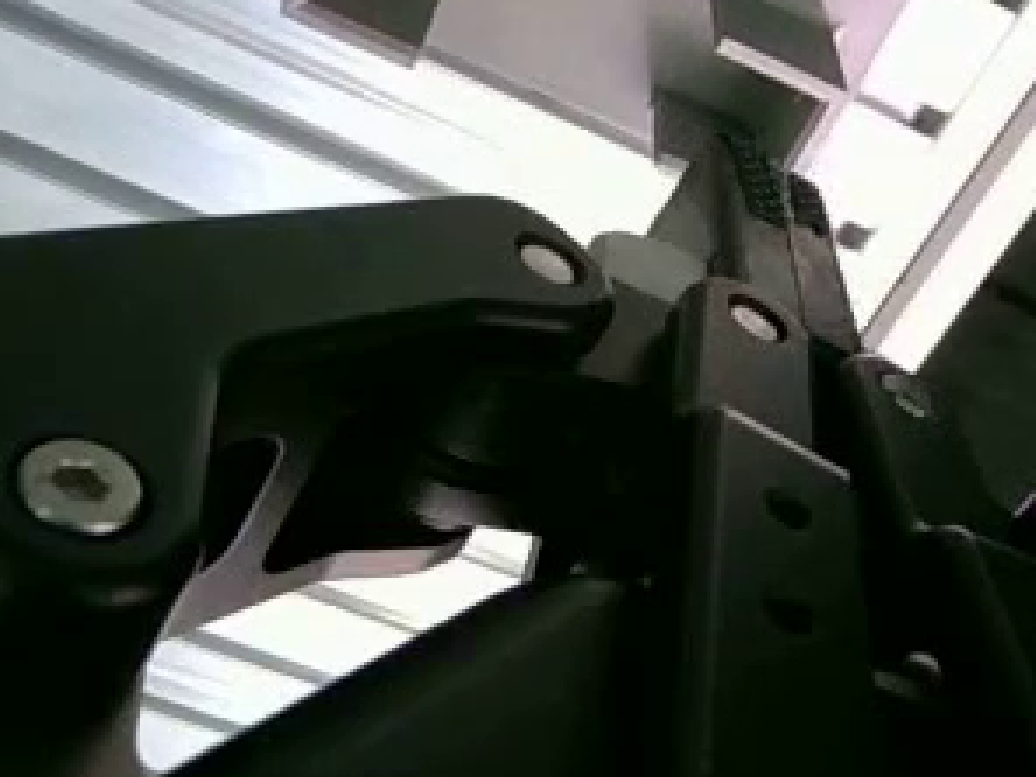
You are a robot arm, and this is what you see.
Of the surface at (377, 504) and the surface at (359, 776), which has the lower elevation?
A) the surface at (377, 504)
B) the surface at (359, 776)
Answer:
A
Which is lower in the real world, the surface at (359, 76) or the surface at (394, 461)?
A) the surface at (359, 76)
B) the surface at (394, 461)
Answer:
A
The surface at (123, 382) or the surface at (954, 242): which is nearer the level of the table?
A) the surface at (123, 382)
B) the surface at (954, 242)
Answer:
B
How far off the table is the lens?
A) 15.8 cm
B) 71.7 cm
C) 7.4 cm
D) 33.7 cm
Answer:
D
